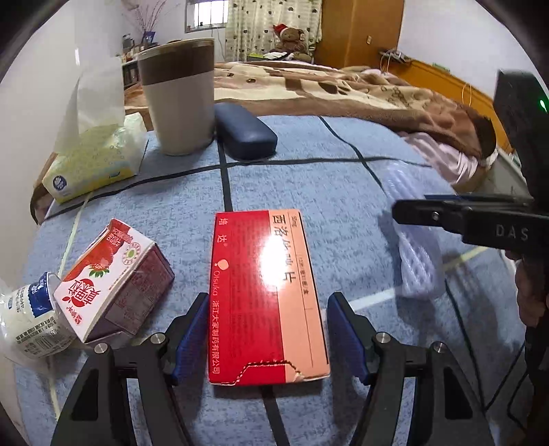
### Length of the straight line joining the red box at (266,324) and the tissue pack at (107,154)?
About 8.1 inches.

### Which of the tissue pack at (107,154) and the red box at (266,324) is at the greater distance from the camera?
The tissue pack.

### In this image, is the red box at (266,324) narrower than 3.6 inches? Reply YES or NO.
YES.

